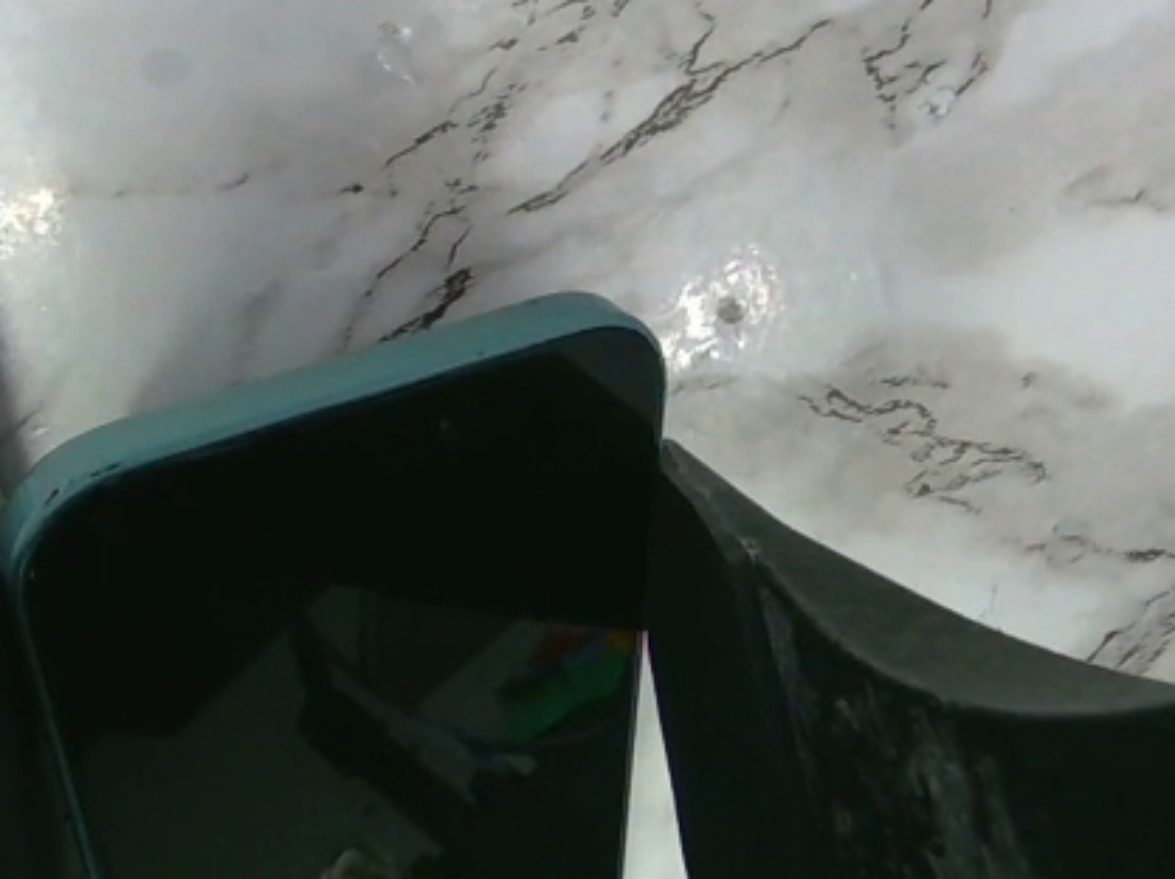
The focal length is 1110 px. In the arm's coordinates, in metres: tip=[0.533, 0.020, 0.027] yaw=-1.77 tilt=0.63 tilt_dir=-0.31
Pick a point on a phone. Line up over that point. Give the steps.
Phone: at (331, 598)
Going straight down, the gripper lands at: (385, 468)
Error right in the picture ≈ -0.008 m
Error up in the picture ≈ -0.007 m
Picture right, in the arm's axes = (cos(yaw), sin(yaw)) = (cos(-1.77), sin(-1.77)) = (-0.198, -0.980)
Picture up, in the arm's axes = (-sin(yaw), cos(yaw)) = (0.980, -0.198)
Move = error right * picture right + error up * picture up = -0.008 * (-0.198, -0.980) + (-0.007) * (0.980, -0.198) = (-0.005, 0.009) m
New position = tip + move = (0.533, 0.020) + (-0.005, 0.009) = (0.528, 0.029) m
Length of the move = sqrt((-0.005)^2 + 0.009^2) = 0.010 m
Lined up to begin with (within 0.02 m)? 0.010 < 0.02, so yes
